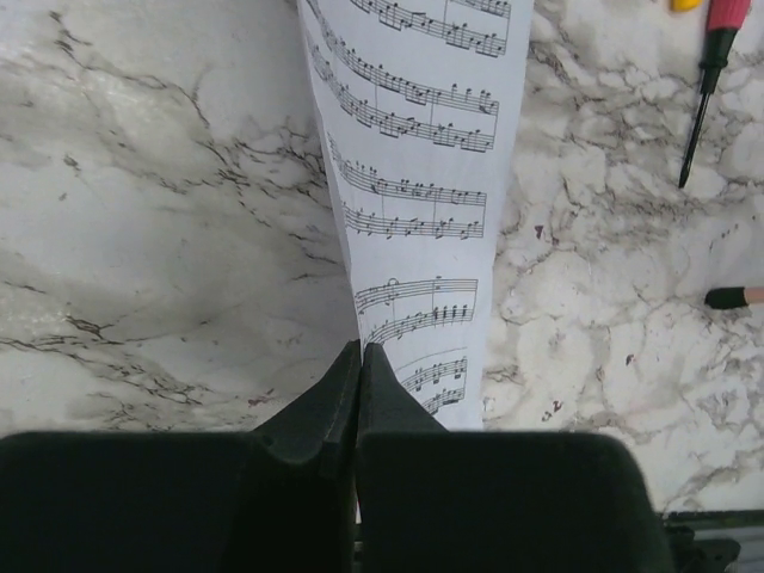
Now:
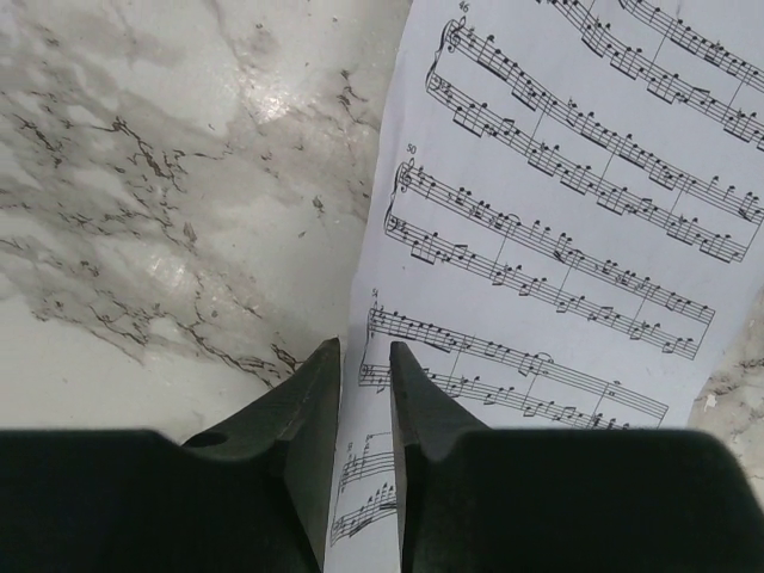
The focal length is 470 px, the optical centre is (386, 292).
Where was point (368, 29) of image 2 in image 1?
out of view
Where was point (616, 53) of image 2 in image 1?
out of view
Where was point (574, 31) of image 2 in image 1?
out of view
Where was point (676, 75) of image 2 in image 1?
[397, 5]
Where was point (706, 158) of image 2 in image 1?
[442, 71]
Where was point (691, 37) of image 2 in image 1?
out of view
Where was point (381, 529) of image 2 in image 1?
hidden
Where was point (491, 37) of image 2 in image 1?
out of view
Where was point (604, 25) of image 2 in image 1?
out of view
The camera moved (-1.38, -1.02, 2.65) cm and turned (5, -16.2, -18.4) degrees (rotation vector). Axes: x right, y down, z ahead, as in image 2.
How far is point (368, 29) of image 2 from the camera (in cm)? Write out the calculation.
Match in image 1: out of view, so can't triangulate
Depth by eye ≈ 18.7 cm
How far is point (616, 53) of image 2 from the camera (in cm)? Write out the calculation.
Match in image 1: out of view, so can't triangulate
Depth by eye ≈ 19.9 cm
